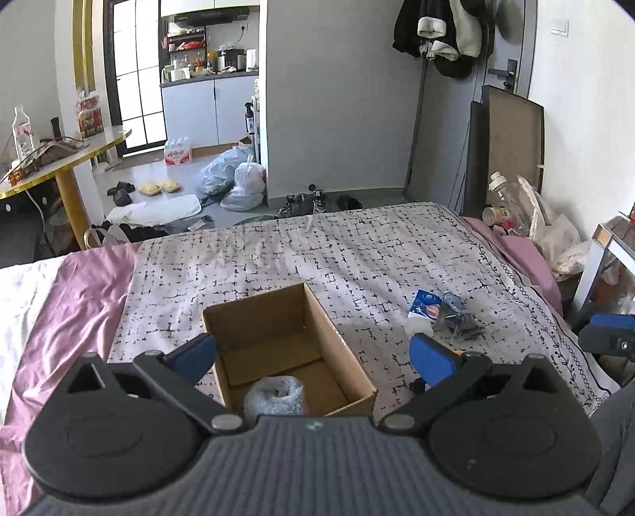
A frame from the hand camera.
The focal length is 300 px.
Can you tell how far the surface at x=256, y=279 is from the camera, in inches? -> Roughly 22.7 inches.
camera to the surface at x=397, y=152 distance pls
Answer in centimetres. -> Roughly 171.7 centimetres.
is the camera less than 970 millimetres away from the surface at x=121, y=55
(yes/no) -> No.
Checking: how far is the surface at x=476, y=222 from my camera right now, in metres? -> Roughly 0.786 metres.
